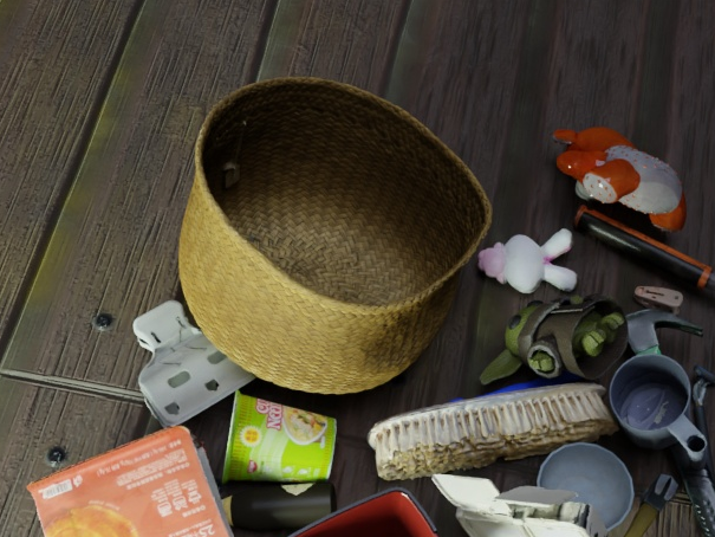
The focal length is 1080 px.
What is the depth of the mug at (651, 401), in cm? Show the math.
Opposite edges: (656, 353), (656, 449)
Actual size ≈ 10.2 cm
Size in the image = 449 - 353 = 96 px
Distance = focal length * actual size / size in the image = 1080 * 10.2 / 96 = 114.8 cm
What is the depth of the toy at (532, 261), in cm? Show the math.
Opposite edges: (477, 257), (571, 248)
Actual size ≈ 11.3 cm
Size in the image = sqrt((571 - 477)^2 + (257 - 248)^2) = 94 px
Distance = focal length * actual size / size in the image = 1080 * 11.3 / 94 = 129.8 cm
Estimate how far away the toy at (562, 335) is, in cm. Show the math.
Opposite edges: (480, 382), (624, 314)
Actual size ≈ 17.6 cm
Size in the image = sqrt((624 - 480)^2 + (382 - 314)^2) = 159 px
Distance = focal length * actual size / size in the image = 1080 * 17.6 / 159 = 119.5 cm
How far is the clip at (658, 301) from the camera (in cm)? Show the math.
Opposite edges: (633, 291), (682, 303)
Actual size ≈ 6.0 cm
Size in the image = sqrt((682 - 633)^2 + (303 - 291)^2) = 50 px
Distance = focal length * actual size / size in the image = 1080 * 6.0 / 50 = 129.6 cm
